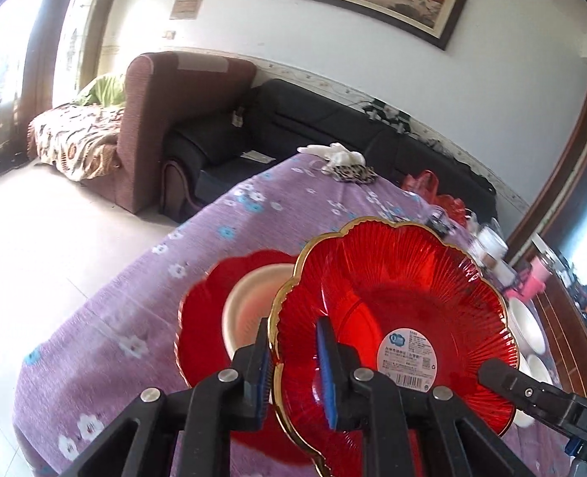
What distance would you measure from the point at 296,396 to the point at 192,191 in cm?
137.4

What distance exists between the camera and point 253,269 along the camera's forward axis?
24.2cm

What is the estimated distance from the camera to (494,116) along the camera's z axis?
1.260 metres

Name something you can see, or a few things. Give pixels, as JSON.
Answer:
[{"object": "red glass plate", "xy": [395, 331]}]

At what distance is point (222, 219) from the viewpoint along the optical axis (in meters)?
0.343

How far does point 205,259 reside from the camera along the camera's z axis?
0.907 feet

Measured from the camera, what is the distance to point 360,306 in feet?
0.480

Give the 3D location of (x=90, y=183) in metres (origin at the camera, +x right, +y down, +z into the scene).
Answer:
(-1.350, -0.395, 1.306)

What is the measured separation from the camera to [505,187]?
145.4 cm

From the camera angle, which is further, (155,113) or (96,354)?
(155,113)

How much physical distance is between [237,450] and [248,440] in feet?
0.133

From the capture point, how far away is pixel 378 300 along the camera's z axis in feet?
0.497

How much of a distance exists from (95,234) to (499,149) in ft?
8.859

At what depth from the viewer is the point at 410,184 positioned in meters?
1.237

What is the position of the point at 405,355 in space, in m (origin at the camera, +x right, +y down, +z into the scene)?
(0.066, 0.068, 0.131)

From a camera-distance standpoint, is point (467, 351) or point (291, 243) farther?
point (291, 243)

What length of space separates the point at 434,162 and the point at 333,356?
1.674m

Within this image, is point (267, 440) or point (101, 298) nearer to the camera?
point (267, 440)
